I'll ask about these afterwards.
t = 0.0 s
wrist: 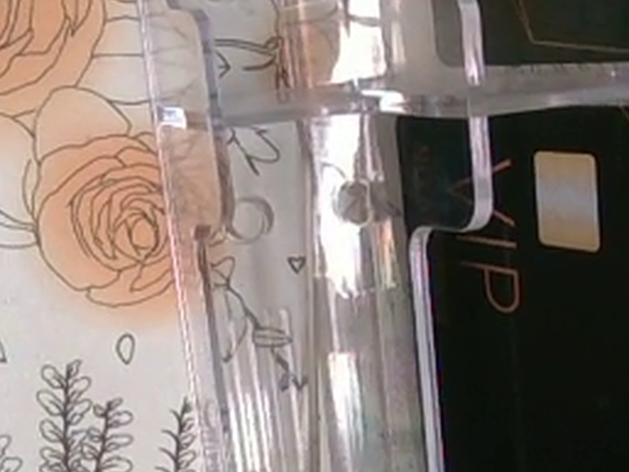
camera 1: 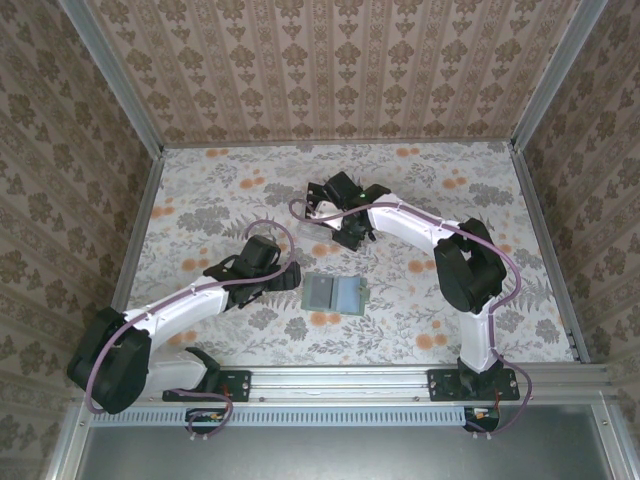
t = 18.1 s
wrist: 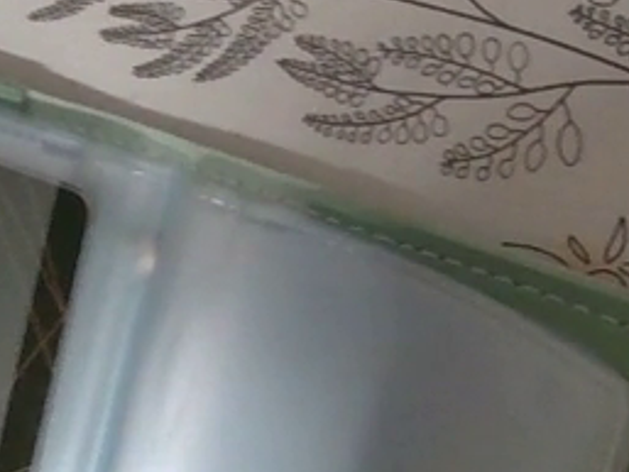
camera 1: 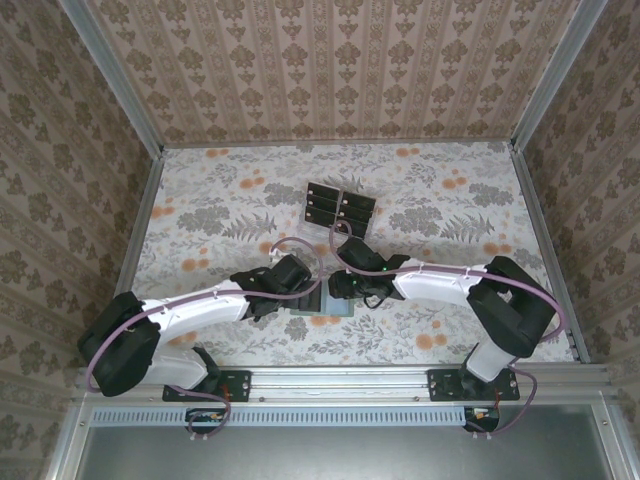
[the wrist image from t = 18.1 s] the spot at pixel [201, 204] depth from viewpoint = 11.9 centimeters
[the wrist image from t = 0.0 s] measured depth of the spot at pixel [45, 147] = 14.1 centimeters
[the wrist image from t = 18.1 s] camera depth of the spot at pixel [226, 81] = 12.4 centimeters
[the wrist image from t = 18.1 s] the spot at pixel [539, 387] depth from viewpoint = 11.1 centimeters
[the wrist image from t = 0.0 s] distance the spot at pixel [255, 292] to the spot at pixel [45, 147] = 3.9 centimeters
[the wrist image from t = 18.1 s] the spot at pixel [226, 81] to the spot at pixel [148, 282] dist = 2.8 centimeters
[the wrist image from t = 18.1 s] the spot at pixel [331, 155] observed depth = 11.9 centimeters
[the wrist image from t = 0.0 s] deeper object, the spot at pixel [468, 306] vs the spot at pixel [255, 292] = the spot at pixel [255, 292]
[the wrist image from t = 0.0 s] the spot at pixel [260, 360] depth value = 15.4 centimeters
